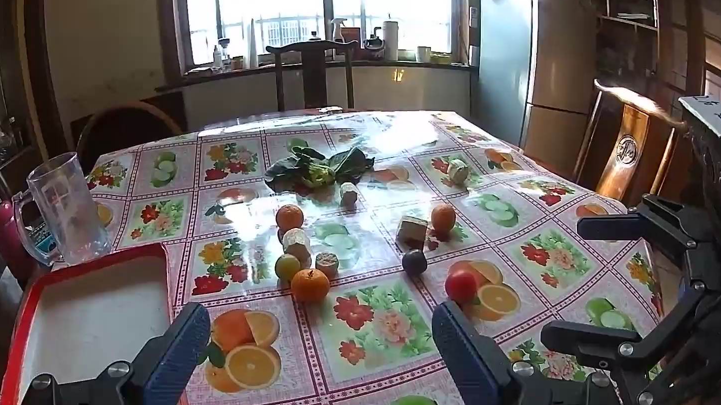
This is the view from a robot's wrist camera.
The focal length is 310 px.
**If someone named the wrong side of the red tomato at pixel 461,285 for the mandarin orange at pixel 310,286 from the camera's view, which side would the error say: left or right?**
right

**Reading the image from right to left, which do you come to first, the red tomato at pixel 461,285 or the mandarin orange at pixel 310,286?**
the red tomato

